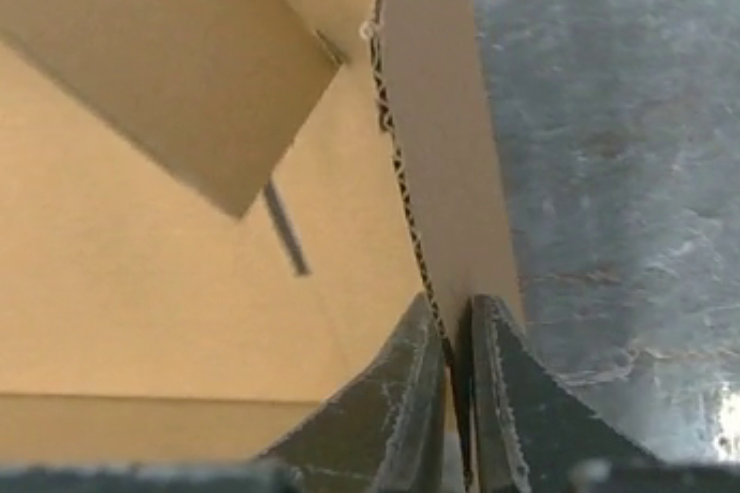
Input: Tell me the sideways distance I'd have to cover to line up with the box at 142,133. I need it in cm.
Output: Measured sideways from the fingers, the position of the box at 142,133 is 5.2 cm left.
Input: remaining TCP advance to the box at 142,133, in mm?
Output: For the fingertips to be even with the box at 142,133, the arm must advance 17 mm.
